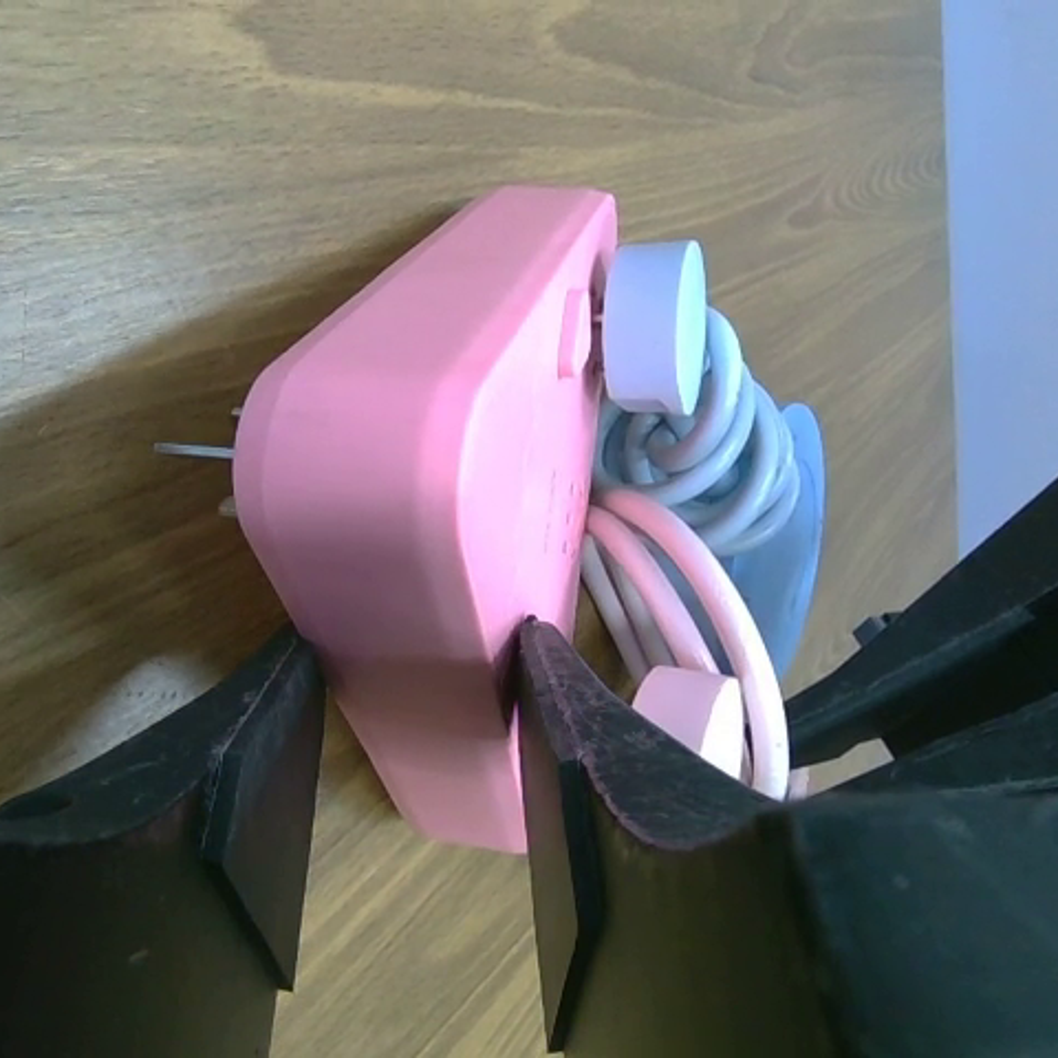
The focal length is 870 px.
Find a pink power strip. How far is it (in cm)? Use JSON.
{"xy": [415, 446], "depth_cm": 10.4}
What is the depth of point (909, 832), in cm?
3.3
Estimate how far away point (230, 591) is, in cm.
16.8
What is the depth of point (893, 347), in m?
0.486
